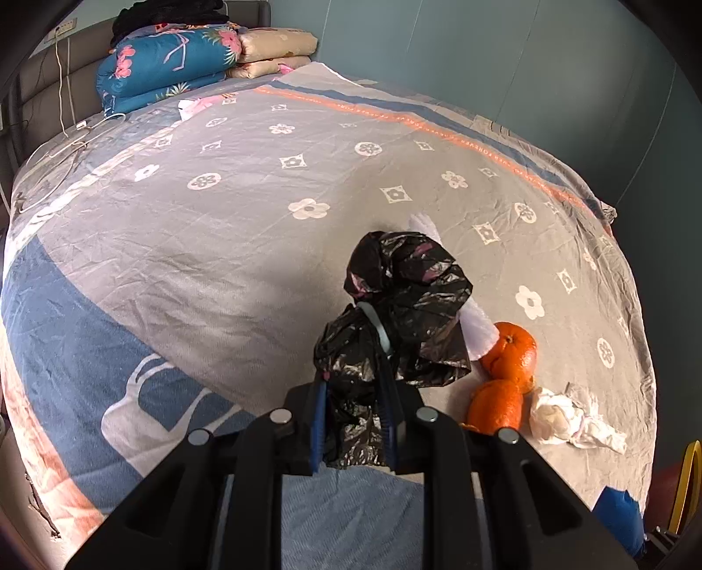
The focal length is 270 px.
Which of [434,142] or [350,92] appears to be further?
[350,92]

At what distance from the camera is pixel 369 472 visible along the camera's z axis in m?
0.148

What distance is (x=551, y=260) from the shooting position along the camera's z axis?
32.1 centimetres

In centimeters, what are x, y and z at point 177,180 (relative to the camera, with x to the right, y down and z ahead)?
(-25.2, -17.0, 30.5)

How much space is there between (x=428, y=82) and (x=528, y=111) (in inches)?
23.40

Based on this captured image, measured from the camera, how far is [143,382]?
0.142m

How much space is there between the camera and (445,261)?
0.116 m

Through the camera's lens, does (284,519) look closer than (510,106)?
Yes

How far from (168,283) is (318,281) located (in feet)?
0.458

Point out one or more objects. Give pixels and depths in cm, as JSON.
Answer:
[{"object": "crumpled black plastic bag", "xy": [404, 307], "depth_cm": 11.2}, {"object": "peels", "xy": [505, 372], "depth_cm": 18.5}]

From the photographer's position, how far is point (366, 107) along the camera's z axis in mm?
549

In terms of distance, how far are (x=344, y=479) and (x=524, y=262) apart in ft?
1.092

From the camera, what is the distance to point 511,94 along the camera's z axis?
0.937m

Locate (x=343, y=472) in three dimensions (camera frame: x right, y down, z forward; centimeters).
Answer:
(-0.5, 11.0, 14.5)

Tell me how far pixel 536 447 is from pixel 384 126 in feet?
1.940

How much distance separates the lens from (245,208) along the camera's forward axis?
0.284m

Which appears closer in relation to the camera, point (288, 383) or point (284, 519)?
point (284, 519)

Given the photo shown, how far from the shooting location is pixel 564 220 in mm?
390
